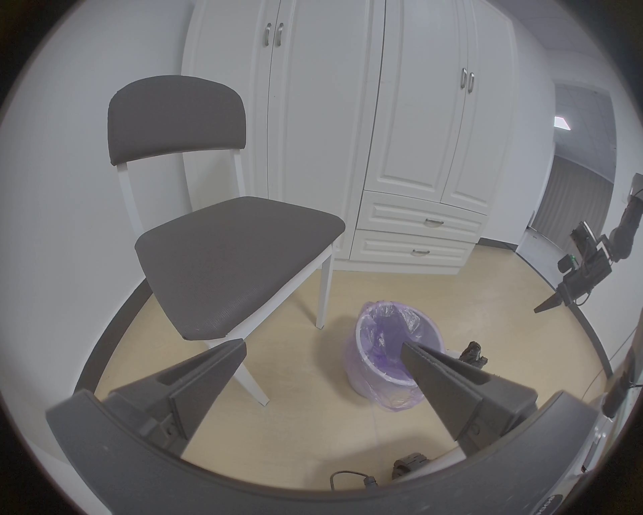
nearest pick (pixel column 273, row 235, pixel column 358, row 199): Pixel column 273, row 235.
nearest pick (pixel column 480, row 245, pixel column 368, row 294): Pixel column 368, row 294.
nearest pick (pixel column 197, row 181, pixel column 246, row 223): Pixel column 246, row 223.
pixel column 351, row 224 depth estimate: 78.7 cm.
pixel column 480, row 245 ↔ pixel column 351, row 224 distance: 177.6 cm.
